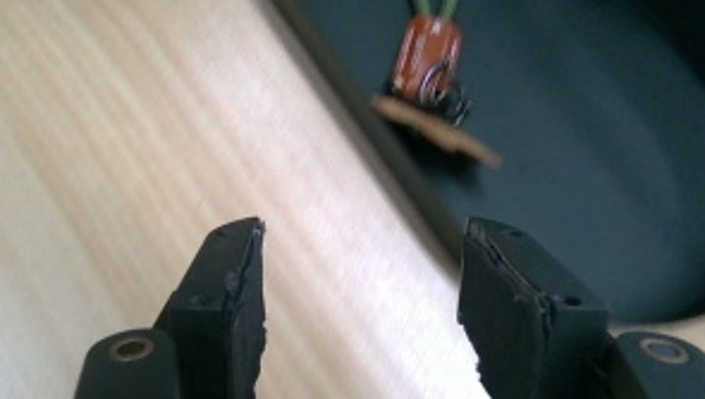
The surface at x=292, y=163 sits 22.5 centimetres from the camera.
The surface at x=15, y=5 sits 24.0 centimetres from the camera.
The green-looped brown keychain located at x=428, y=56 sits 23.4 centimetres from the camera.
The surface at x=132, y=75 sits 23.3 centimetres from the camera.
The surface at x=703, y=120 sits 24.5 centimetres from the camera.
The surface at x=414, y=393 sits 19.9 centimetres from the camera.
